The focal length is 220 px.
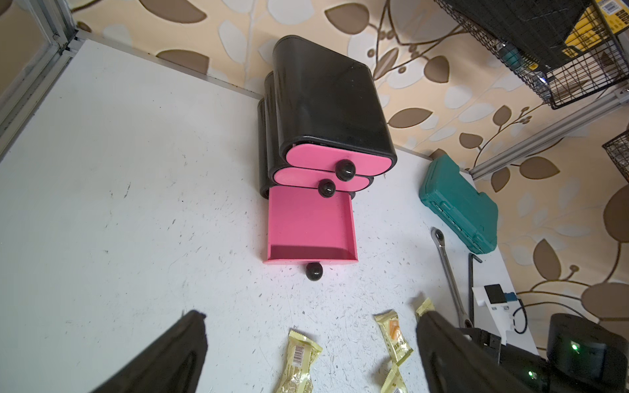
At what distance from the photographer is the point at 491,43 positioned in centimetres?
30.9

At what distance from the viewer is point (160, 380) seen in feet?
0.228

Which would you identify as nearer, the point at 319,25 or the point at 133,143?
the point at 133,143

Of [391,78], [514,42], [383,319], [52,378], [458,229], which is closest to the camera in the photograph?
[52,378]

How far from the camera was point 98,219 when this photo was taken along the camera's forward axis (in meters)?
0.303

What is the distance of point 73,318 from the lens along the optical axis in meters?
0.258

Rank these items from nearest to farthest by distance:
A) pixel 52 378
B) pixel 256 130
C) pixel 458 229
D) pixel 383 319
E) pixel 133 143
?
1. pixel 52 378
2. pixel 133 143
3. pixel 383 319
4. pixel 256 130
5. pixel 458 229

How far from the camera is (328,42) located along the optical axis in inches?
17.82

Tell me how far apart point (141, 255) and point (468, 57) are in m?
0.706

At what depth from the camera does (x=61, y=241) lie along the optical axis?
0.279m

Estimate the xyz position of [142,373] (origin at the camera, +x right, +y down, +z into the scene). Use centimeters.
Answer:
(-4.9, 4.7, 6.3)

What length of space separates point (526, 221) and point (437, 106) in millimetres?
469

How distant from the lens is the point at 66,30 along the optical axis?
40.0 cm

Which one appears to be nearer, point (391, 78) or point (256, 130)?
point (256, 130)

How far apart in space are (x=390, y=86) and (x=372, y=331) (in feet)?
1.663

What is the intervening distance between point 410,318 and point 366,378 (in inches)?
5.78

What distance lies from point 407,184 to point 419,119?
0.178 m

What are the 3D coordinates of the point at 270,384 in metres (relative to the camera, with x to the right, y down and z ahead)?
(-0.062, 0.250, 0.315)

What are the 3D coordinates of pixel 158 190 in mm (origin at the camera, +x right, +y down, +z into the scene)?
(-247, -8, 350)

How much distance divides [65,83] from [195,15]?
23.5cm

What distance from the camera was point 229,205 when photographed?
1.276 feet

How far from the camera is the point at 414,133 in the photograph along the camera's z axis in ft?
2.209

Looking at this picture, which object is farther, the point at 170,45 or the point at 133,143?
the point at 170,45
